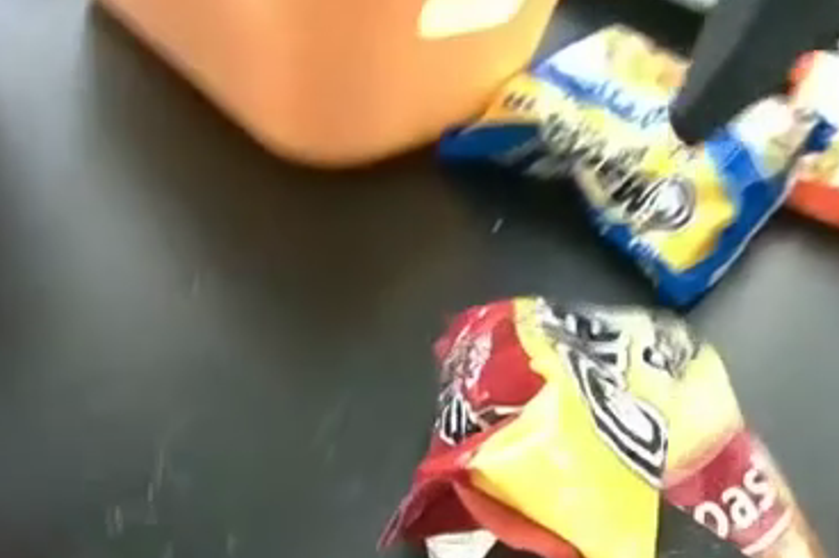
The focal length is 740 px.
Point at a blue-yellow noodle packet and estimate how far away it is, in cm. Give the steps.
Pixel: (575, 119)
Opposite edges: (528, 71), (762, 221)
Span in pixels = √((762 - 528)² + (221 - 71)²) = 278 px
True span ≈ 10.9 cm
Depth = focal length × true span / span in pixels = 740 × 10.9 / 278 = 29.0 cm
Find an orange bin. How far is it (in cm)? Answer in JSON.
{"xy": [352, 53], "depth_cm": 22.8}
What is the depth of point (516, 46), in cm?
27.8
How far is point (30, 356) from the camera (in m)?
0.19
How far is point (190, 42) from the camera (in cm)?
25.6
